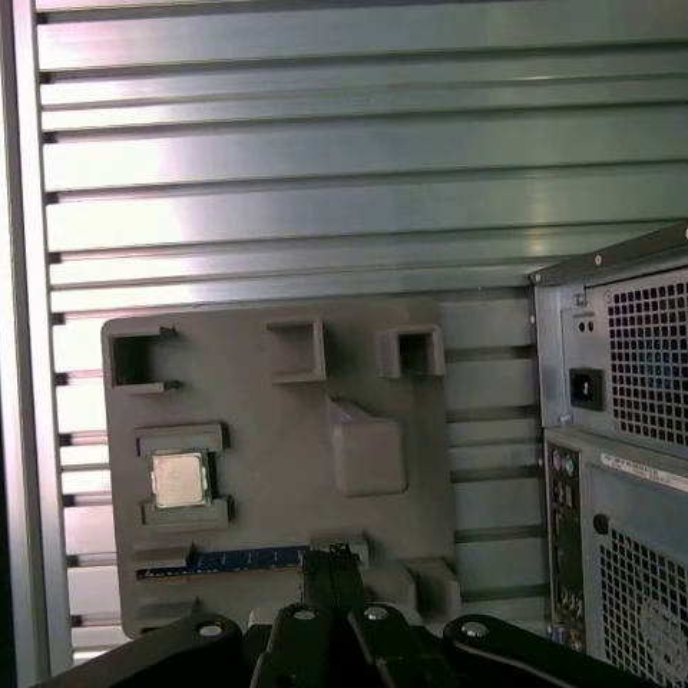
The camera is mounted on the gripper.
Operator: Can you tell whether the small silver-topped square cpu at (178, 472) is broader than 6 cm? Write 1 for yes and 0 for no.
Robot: 0
